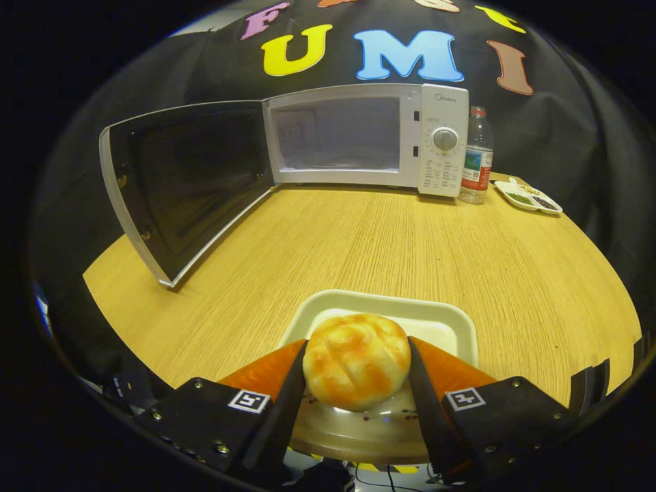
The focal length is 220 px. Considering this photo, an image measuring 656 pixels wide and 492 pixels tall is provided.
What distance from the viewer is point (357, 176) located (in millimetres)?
413

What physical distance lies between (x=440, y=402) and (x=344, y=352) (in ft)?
0.19

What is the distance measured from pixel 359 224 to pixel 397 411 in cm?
28.5

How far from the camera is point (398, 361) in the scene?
0.10 meters

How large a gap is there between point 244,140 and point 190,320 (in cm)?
35.2

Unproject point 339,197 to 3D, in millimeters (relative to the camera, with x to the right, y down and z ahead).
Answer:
(21, -112, 438)

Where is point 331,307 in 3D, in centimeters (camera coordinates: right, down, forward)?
(0.2, 6.5, 20.0)

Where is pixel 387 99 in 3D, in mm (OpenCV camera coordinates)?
(85, -280, 284)

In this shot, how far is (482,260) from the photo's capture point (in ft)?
0.76

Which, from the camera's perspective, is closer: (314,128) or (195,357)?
(195,357)

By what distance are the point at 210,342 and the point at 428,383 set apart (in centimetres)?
20.5

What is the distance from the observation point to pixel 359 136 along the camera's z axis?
365mm

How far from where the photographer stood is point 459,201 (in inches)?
14.71

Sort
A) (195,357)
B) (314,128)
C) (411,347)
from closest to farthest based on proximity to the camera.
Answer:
(411,347) → (195,357) → (314,128)

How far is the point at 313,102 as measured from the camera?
32.6cm

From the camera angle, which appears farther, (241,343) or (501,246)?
(501,246)

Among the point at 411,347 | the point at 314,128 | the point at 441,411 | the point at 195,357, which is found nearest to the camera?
the point at 441,411

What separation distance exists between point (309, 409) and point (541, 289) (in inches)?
11.11

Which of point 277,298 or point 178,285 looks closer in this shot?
point 277,298

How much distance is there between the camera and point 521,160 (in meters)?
0.47

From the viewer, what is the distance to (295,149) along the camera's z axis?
425 mm

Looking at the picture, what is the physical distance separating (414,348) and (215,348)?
18.4 centimetres

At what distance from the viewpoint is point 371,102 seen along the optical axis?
30.3 centimetres
